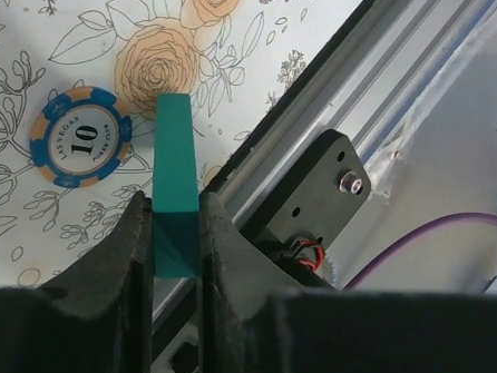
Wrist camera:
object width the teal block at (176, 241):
1.3 centimeters.
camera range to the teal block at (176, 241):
13.7 centimeters.
